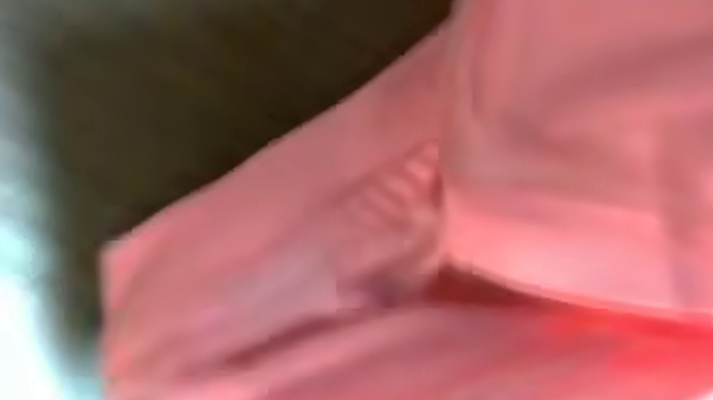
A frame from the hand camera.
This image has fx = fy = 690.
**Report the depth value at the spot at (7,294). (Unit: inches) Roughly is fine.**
The estimated depth of the spot at (7,294) from the camera is 5 inches.

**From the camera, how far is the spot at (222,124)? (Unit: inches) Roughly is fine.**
Measured from the camera, the spot at (222,124) is 5 inches away.

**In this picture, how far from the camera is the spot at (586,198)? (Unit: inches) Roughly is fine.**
From the lens, the spot at (586,198) is about 4 inches away.

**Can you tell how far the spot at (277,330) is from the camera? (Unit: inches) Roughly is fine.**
The distance from the camera to the spot at (277,330) comes out to 4 inches.

